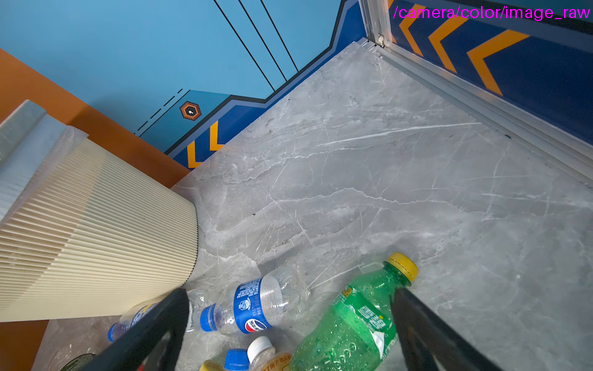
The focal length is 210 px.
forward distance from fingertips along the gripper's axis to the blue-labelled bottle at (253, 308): 98 mm
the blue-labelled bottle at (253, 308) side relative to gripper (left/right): left
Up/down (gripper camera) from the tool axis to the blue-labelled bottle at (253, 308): down
